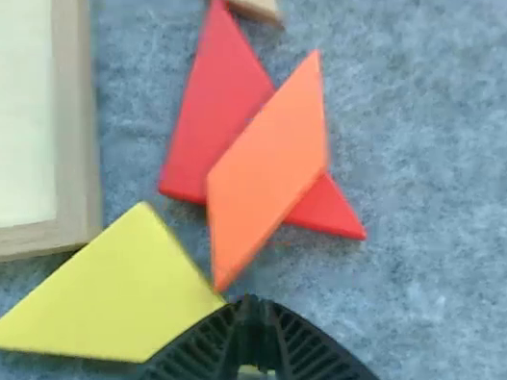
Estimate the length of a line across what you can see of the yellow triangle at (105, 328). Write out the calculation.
Actual size ≈ 3.8 cm
Endpoints: (58, 268), (132, 362)
Size in pixels = √((132 − 58)² + (362 − 268)²) = 120 px
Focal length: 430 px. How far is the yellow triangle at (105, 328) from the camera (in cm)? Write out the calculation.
Distance = focal length × actual size ÷ size in pixels = 430 × 3.8 ÷ 120 = 13.6 cm
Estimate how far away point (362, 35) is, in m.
0.150
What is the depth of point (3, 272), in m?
0.148
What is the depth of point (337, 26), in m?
0.151
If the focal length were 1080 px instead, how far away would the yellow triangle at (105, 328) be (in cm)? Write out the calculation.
Distance = focal length × actual size ÷ size in pixels = 1080 × 3.8 ÷ 120 = 34.2 cm
